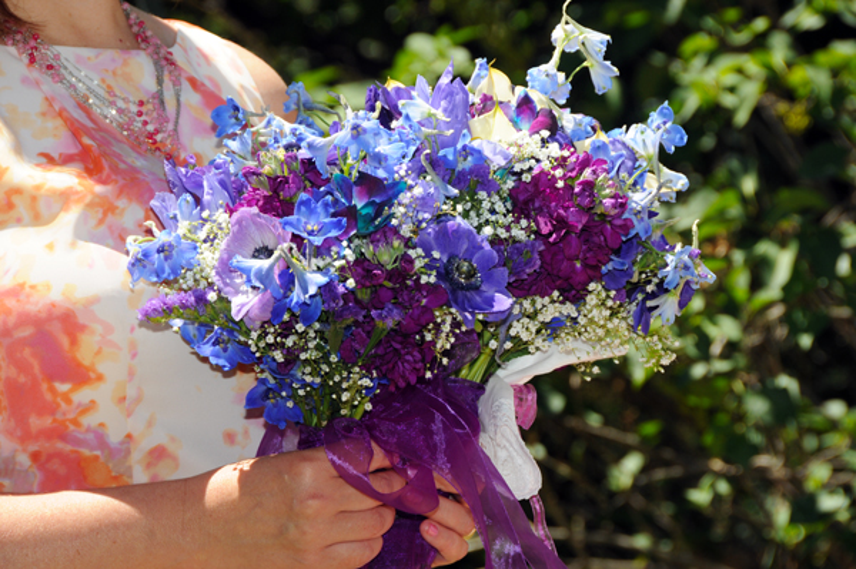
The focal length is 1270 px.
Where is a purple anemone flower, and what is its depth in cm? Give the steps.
Position in the image: (250, 264)
Opposite edges: (247, 324), (254, 208)
Size in pixels = sqrt((254 - 247)**2 + (324 - 208)**2) = 116 px
Physical size ~ 8.0 cm
Depth = focal length * physical size / size in pixels = 1270 * 8.0 / 116 = 87.6 cm
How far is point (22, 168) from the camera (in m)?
1.07
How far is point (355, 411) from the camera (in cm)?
97.3
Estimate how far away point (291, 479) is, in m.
0.96
